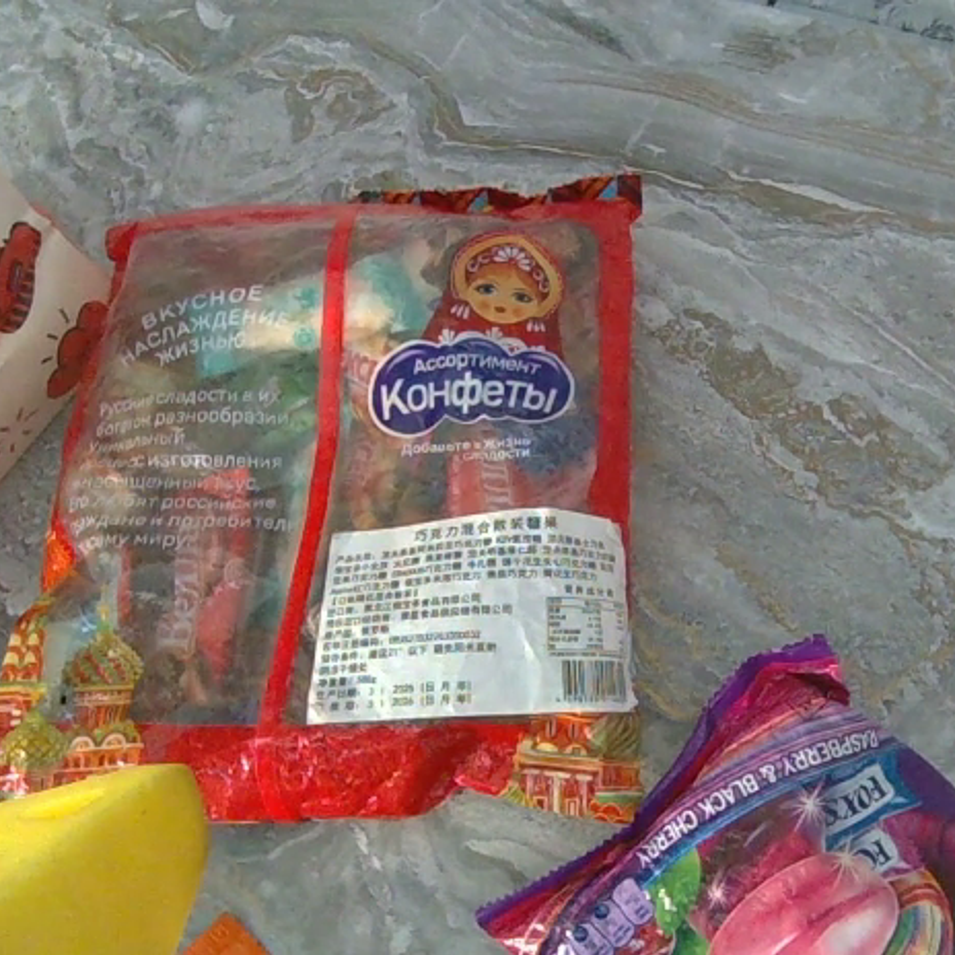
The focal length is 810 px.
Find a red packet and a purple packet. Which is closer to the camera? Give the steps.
Red packet: pixel (344, 494), depth ≈ 25.7 cm
Purple packet: pixel (787, 875), depth ≈ 20.7 cm
Comparison: 20.7 < 25.7
Closer: purple packet
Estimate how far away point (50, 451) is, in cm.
31.4
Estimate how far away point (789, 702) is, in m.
0.23
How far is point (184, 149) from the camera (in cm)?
37.4
